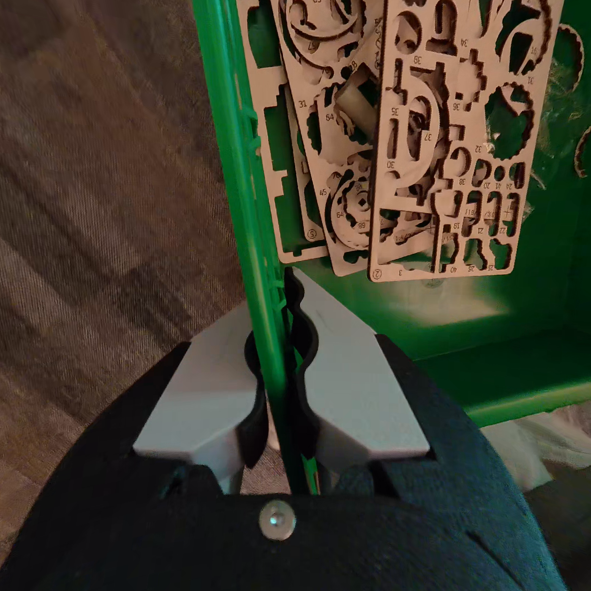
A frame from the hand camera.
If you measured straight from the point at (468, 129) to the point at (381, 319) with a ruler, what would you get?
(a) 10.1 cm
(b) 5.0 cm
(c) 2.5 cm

a

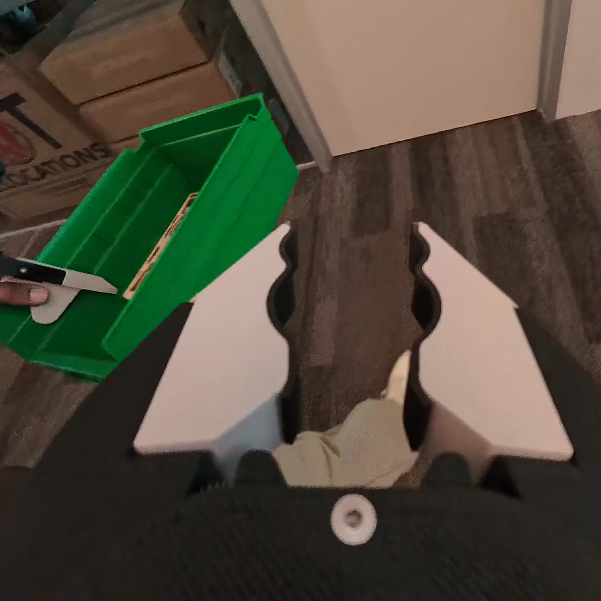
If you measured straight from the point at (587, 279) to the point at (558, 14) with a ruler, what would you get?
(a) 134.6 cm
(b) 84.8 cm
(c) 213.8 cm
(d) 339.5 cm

b

